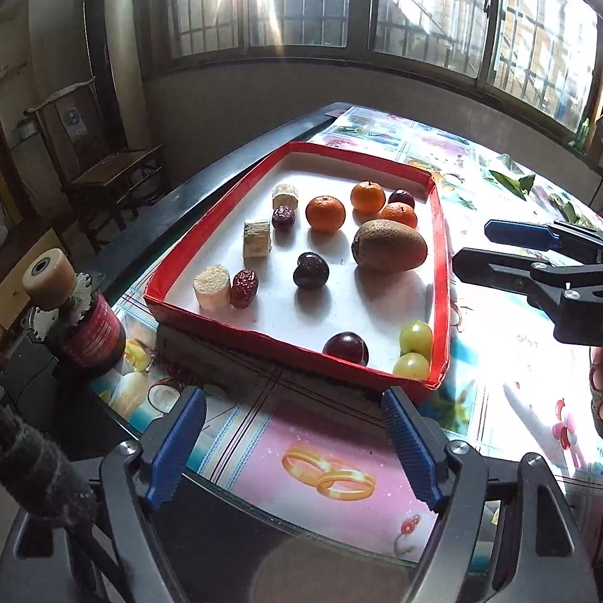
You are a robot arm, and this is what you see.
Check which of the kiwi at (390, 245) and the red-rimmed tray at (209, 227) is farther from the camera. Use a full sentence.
For the kiwi at (390, 245) versus the red-rimmed tray at (209, 227), the deeper object is the red-rimmed tray.
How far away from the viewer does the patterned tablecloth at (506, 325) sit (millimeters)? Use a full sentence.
Looking through the camera, the patterned tablecloth at (506, 325) is about 200 millimeters away.
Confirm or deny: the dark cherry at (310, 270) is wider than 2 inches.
nope
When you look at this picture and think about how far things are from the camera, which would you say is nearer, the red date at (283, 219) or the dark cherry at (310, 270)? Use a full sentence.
When the red date at (283, 219) and the dark cherry at (310, 270) are compared by distance to the camera, the closer is the dark cherry.
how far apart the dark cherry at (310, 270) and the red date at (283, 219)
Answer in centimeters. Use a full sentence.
Taking depth into account, the dark cherry at (310, 270) and the red date at (283, 219) are 7.0 centimeters apart.
